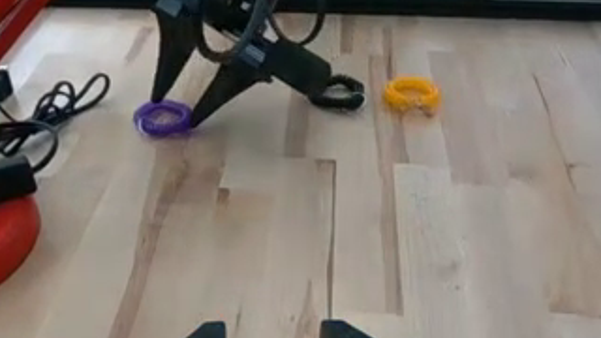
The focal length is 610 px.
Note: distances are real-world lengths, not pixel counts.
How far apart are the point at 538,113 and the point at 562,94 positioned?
4.6 cm

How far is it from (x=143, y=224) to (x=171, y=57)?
15.8cm

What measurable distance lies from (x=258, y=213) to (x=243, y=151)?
0.080m

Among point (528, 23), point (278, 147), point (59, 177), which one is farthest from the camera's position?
point (528, 23)

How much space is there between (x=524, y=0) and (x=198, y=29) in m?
0.411

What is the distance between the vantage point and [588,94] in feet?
1.951

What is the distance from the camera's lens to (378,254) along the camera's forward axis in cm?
41.4

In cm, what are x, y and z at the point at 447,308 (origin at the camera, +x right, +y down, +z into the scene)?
(8.9, 8.6, 37.9)

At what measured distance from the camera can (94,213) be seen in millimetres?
434

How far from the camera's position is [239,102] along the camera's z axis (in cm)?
56.5

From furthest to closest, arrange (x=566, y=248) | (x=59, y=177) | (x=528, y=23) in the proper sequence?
1. (x=528, y=23)
2. (x=59, y=177)
3. (x=566, y=248)

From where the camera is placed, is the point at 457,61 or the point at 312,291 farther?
the point at 457,61

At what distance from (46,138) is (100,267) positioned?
172 mm

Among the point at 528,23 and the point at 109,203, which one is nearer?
the point at 109,203

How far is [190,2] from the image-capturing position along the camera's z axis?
0.455m

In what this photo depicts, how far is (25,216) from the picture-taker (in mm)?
400

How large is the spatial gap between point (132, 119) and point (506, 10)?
435mm

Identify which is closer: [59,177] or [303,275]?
[303,275]

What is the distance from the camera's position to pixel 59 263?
39.1 centimetres

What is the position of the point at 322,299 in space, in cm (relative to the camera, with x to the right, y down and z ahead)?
(1.3, 8.2, 38.0)

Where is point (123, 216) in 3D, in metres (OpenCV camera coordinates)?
(-0.131, 0.035, 0.433)

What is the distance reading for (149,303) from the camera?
0.369 meters

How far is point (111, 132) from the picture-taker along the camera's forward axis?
51.9 cm
